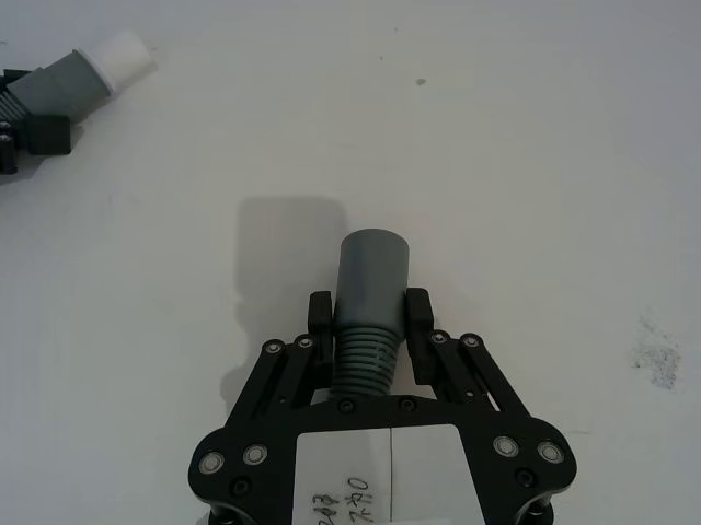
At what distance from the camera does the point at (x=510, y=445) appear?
0.106 meters

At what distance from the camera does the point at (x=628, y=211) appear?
0.200 meters

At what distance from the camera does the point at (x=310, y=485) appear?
0.098 meters

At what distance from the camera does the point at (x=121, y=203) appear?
0.200 meters

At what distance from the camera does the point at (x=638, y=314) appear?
0.180 meters

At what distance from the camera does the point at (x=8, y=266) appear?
0.188 meters

